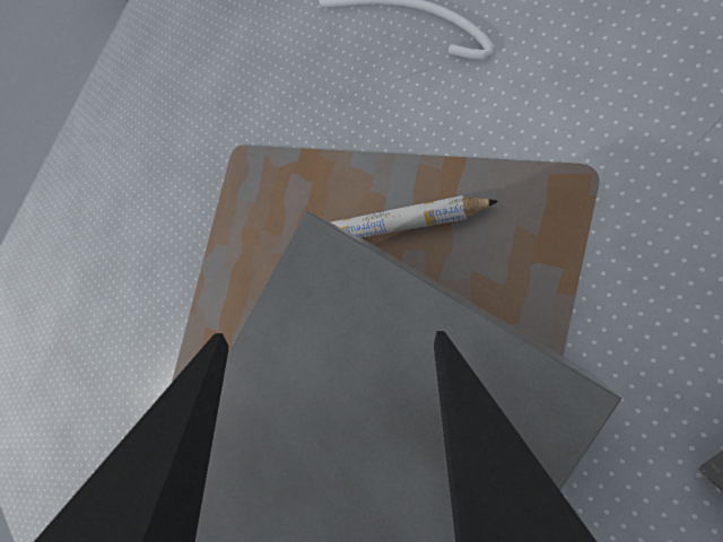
Prompt: what is distance of the box at 369,400 to the camera
Use inches.
Response: 6.8 inches

Prompt: Compute the norm of the vector from the box at 369,400 to the spot at pixel 632,23. Use inches.
Response: 10.5 inches

Prompt: Would you say the marker at 415,216 lies more than 20 inches from where the camera is? Yes or no?
Response: No

